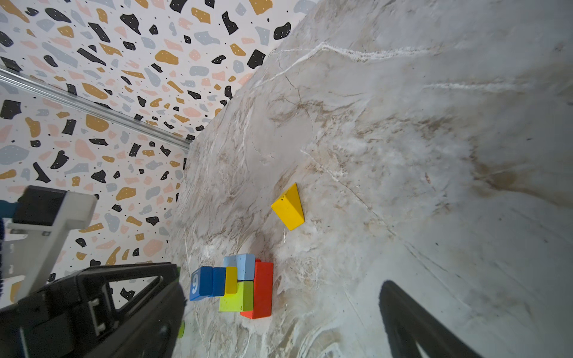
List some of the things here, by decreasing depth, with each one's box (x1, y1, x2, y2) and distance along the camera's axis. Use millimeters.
light blue block: [223, 255, 237, 267]; 280 mm
red block: [240, 261, 274, 319]; 259 mm
small yellow block: [271, 183, 305, 231]; 257 mm
blue block: [224, 254, 255, 281]; 251 mm
small yellow block: [224, 266, 238, 295]; 248 mm
blue block: [211, 267, 226, 297]; 245 mm
small yellow block: [219, 281, 254, 312]; 235 mm
blue block: [190, 266, 213, 301]; 228 mm

